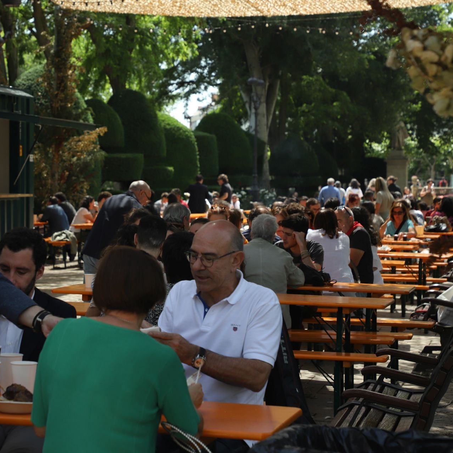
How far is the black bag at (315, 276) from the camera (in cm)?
830.5
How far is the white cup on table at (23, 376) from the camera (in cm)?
348.0
